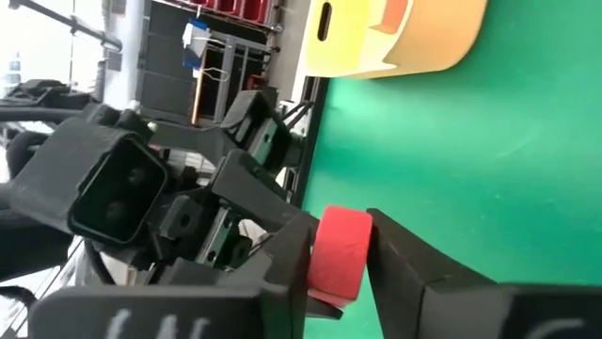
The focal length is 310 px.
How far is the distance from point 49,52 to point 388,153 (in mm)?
4371

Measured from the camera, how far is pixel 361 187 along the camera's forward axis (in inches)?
14.51

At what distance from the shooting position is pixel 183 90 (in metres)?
3.963

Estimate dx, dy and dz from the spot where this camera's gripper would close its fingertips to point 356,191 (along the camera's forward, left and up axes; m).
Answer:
(0.270, -0.055, -0.006)

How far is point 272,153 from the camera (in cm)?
22.1

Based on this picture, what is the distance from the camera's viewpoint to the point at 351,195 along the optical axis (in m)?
0.387

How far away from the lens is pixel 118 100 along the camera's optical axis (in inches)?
153.77

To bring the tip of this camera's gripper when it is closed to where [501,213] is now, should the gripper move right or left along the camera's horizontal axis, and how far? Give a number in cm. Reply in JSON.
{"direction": "right", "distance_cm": 12.5}

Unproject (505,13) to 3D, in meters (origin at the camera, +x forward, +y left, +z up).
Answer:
(0.221, -0.148, 0.115)

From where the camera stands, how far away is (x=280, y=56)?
12.473ft

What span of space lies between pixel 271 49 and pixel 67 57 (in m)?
2.371

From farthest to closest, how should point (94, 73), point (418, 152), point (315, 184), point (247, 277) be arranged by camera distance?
point (94, 73), point (315, 184), point (418, 152), point (247, 277)

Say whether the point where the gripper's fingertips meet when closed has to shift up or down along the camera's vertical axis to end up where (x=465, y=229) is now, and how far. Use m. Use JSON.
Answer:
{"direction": "down", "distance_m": 0.026}

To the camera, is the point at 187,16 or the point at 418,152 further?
the point at 187,16

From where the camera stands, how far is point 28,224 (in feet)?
0.533

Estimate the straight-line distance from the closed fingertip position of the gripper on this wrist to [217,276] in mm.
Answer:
72

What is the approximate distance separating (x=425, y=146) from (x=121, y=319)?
28.1cm

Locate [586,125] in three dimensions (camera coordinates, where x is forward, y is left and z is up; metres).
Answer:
(0.168, -0.158, 0.025)

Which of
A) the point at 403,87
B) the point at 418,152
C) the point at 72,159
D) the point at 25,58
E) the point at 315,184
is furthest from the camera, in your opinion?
the point at 25,58

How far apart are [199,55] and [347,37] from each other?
3.626 metres

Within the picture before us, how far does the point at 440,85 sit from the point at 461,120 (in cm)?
4.3

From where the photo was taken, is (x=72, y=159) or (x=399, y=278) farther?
(x=72, y=159)

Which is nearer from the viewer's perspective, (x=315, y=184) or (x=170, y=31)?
(x=315, y=184)

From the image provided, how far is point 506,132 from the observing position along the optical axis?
210 millimetres

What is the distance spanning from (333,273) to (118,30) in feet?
15.101

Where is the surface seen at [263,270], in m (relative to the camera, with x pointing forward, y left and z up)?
(0.064, 0.008, -0.021)

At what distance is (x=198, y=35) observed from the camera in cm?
347.5
